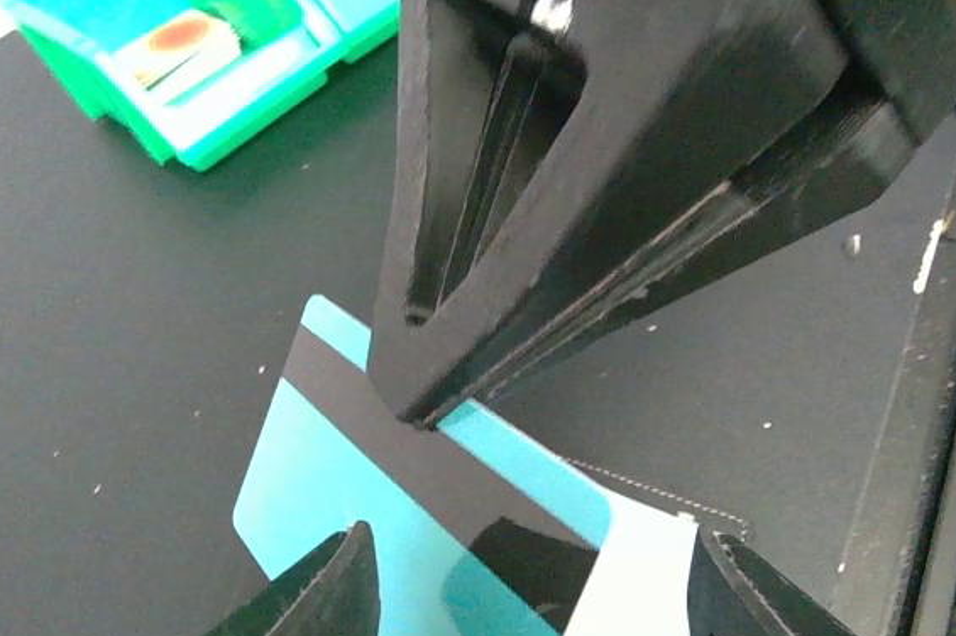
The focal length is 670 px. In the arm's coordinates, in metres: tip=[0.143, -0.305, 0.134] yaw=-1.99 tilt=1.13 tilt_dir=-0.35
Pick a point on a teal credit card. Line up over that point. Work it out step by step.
Teal credit card: pixel (488, 525)
Going straight down, the gripper lands at: (533, 569)
Error right in the image ≈ -0.006 m
Error up in the image ≈ 0.004 m
Image right, in the arm's axes = (cos(yaw), sin(yaw)) = (cos(-1.99), sin(-1.99)) = (-0.407, -0.913)
Image up, in the arm's axes = (-sin(yaw), cos(yaw)) = (0.913, -0.407)
Move = error right × image right + error up × image up = -0.006 × (-0.407, -0.913) + 0.004 × (0.913, -0.407) = (0.006, 0.004) m
Goal = tip + move = (0.143, -0.305) + (0.006, 0.004) = (0.149, -0.301) m
Length of the move = √(0.006² + 0.004²) = 0.007 m
Lined up before the move (within 0.02 m)? 0.007 < 0.02, so yes
